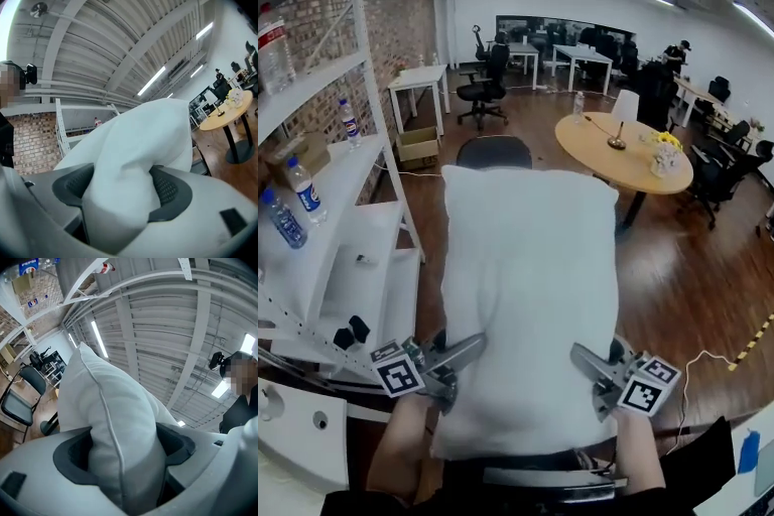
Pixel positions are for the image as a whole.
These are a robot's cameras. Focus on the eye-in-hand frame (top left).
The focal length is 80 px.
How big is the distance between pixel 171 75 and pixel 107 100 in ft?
11.162

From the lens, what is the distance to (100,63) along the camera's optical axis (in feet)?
4.547

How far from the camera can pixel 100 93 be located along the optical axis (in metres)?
2.125

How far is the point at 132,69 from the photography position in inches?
82.23

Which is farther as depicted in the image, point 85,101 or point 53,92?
point 85,101

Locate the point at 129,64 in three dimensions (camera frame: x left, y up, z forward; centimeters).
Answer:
(-4.8, 159.4, 156.0)

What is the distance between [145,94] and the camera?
324.8 centimetres

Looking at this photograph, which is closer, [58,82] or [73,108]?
[73,108]

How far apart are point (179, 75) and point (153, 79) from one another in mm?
2413

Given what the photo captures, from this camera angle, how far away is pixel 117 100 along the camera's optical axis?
2365 millimetres

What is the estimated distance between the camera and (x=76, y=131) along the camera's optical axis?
1260 millimetres

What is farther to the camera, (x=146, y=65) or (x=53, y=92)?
(x=146, y=65)

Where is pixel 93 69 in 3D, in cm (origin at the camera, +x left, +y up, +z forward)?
(81.3, 144.7, 143.7)

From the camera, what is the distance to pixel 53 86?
107.4 cm

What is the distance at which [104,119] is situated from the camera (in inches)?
59.46

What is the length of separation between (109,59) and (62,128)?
74.77 inches

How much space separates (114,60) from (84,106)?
1.533m

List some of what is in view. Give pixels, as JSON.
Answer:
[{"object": "cushion", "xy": [134, 167]}]
